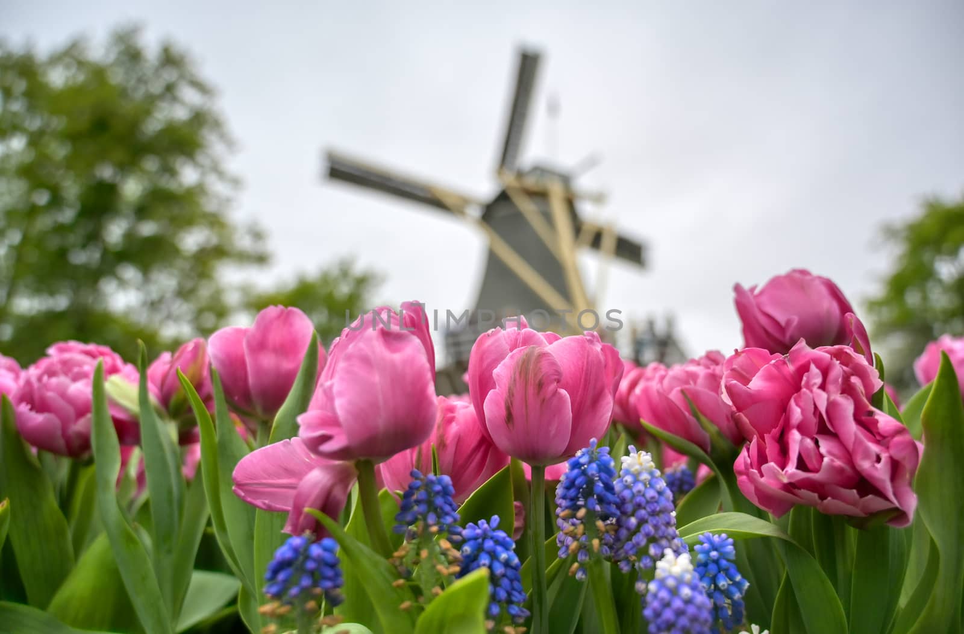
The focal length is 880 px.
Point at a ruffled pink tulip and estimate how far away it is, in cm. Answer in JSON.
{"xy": [819, 436], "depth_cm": 36.3}
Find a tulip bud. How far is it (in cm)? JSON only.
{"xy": [375, 389], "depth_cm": 32.4}
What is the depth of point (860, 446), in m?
0.350
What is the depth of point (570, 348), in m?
0.371
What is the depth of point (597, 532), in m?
0.339
